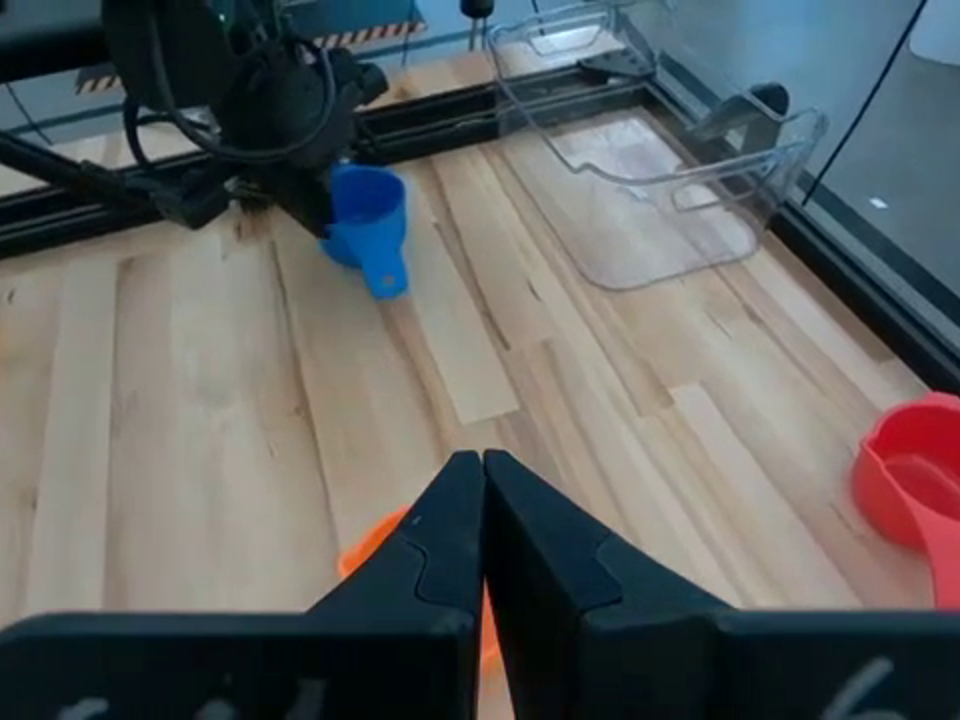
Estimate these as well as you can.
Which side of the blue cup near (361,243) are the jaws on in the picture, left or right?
right
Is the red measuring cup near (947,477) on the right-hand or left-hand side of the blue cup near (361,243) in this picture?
right
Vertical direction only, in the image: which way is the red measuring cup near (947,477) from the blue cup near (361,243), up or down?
down
